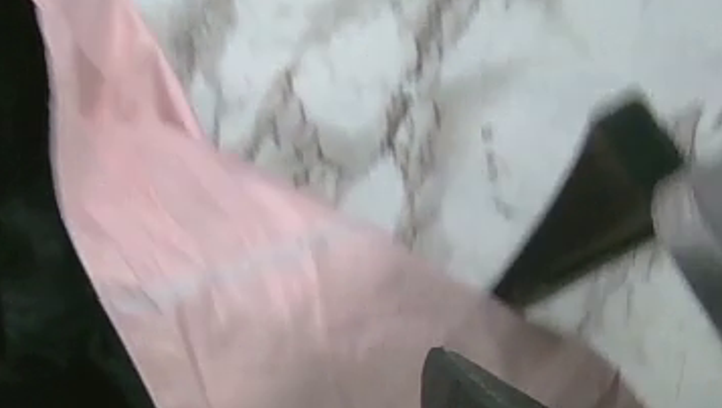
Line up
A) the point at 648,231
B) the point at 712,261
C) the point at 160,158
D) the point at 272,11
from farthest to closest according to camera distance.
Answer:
the point at 272,11 → the point at 160,158 → the point at 648,231 → the point at 712,261

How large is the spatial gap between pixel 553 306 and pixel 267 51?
0.156 m

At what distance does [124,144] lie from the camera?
0.219m

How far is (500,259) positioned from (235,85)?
129mm

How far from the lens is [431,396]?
14.6 centimetres

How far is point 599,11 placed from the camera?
431 millimetres

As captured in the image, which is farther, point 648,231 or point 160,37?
point 160,37

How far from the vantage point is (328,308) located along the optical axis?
216 mm

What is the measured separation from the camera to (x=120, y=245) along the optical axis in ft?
0.666

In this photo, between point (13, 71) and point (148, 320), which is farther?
point (13, 71)

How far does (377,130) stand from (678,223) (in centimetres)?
24.3

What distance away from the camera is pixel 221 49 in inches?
14.72

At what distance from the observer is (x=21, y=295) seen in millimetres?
255

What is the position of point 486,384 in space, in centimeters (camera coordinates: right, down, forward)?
(1.7, 2.6, 12.9)

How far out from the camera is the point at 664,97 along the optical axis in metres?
0.417

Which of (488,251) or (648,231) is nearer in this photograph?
(648,231)

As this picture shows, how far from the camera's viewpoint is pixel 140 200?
212 millimetres

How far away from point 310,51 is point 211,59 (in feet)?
0.142

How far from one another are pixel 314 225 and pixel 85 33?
80mm

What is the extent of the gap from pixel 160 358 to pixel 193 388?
0.011m

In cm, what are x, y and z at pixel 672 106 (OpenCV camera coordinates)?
(13.3, -4.2, 41.6)

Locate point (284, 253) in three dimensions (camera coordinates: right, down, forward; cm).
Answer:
(-1.9, 1.2, 21.6)

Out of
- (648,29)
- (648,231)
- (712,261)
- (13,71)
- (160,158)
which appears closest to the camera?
(712,261)
